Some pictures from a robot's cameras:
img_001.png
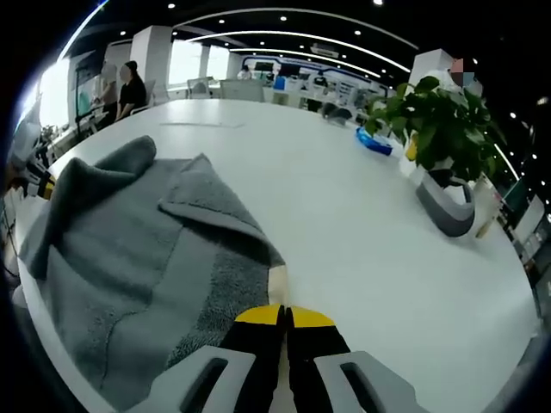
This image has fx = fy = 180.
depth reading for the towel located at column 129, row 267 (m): 0.107
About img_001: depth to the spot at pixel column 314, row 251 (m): 0.167
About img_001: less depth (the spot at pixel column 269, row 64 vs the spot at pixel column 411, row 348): spot at pixel column 411, row 348
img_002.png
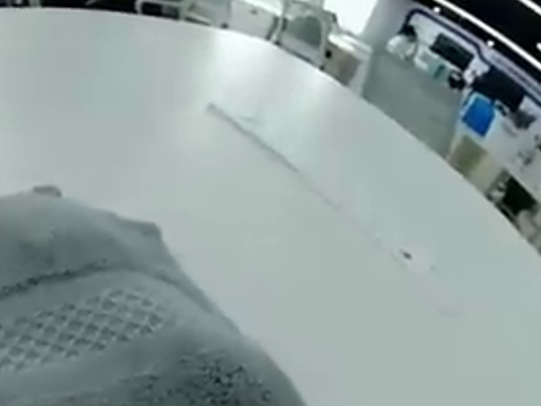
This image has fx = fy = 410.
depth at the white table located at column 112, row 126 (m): 0.290
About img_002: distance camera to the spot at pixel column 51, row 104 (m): 0.285
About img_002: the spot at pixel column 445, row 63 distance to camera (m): 4.713
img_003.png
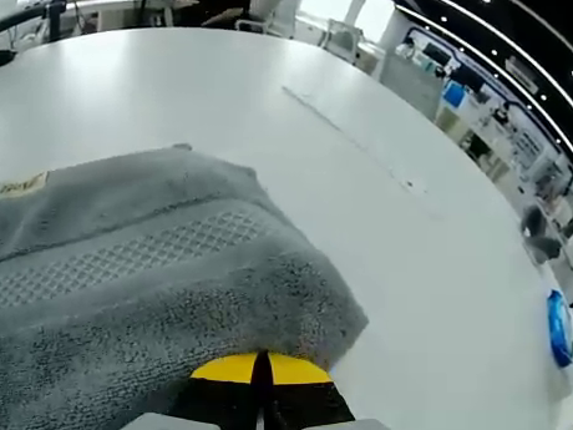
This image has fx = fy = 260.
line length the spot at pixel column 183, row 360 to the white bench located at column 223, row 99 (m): 0.282
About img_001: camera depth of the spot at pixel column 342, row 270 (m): 0.155
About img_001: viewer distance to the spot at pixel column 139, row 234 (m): 0.133
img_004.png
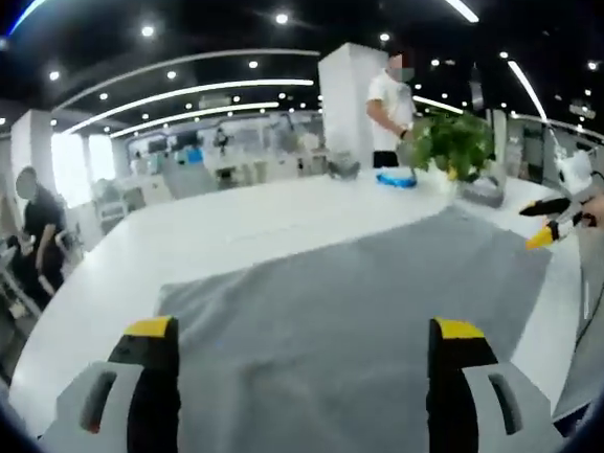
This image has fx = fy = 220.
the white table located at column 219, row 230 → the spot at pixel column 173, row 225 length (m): 0.220
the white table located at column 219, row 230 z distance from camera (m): 0.551
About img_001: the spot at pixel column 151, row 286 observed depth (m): 0.104
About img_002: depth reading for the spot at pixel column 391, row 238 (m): 0.347
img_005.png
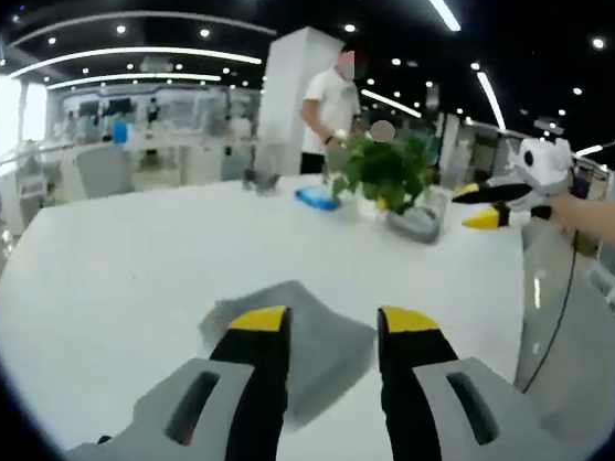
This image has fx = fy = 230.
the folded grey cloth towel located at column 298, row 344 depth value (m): 0.310
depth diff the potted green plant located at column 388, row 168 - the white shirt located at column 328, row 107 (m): -0.755
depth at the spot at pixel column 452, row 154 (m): 4.831
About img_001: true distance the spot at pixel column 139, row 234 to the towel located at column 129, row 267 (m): 0.037
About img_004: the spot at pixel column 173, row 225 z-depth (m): 0.635
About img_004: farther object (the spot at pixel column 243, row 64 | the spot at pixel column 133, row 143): spot at pixel column 133, row 143
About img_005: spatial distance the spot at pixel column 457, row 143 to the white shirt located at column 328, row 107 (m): 5.171
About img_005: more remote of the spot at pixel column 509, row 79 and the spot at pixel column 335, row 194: spot at pixel column 509, row 79
